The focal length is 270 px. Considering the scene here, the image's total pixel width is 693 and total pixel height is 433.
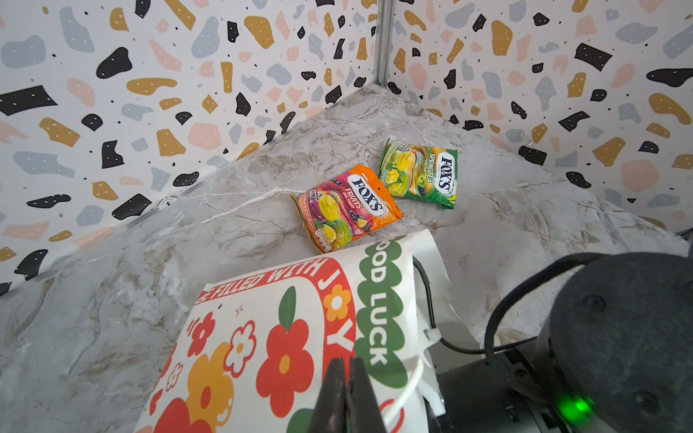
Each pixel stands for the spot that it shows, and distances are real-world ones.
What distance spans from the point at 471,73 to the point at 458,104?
7.4 centimetres

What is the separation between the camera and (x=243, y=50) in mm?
496

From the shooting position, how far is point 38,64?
1.100 feet

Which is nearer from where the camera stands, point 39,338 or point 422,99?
point 39,338

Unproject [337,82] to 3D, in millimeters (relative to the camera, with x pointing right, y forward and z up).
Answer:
(-23, 695, 318)

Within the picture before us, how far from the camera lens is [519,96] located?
0.573m

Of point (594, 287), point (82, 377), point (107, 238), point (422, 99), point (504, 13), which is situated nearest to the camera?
point (594, 287)

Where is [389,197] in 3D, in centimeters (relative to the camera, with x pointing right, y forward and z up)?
(7.6, 47.7, 3.0)

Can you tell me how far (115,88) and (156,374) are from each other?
0.376 metres

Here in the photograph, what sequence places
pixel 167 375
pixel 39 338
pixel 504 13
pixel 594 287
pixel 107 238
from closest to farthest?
1. pixel 594 287
2. pixel 167 375
3. pixel 39 338
4. pixel 107 238
5. pixel 504 13

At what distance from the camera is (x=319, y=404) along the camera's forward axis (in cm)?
7.2

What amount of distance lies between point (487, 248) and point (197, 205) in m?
0.516

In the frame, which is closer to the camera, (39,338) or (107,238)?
(39,338)

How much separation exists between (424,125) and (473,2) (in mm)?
232

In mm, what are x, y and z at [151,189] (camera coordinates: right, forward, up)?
(-360, 504, 46)

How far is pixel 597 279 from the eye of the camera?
9.0 cm

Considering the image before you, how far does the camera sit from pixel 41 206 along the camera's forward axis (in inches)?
15.82

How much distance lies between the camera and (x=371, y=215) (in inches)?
17.68

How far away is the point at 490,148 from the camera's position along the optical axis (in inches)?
23.02

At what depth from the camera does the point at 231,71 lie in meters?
0.499

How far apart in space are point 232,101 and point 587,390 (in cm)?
59.5

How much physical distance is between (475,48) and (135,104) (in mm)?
652
